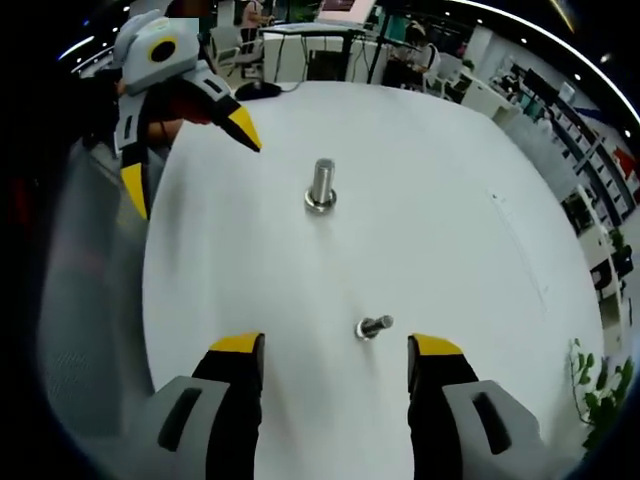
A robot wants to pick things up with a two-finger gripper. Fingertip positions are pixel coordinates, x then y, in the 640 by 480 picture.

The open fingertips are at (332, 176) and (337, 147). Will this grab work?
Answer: No

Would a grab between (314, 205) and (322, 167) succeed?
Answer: Yes

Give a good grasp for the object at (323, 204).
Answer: [[303, 185], [341, 187]]

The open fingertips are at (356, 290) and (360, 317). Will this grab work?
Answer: No

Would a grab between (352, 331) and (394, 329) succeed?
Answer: Yes

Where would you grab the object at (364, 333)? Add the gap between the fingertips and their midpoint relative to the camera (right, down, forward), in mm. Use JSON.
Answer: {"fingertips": [[368, 308], [382, 343]], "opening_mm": 32, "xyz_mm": [39, 65, 160]}

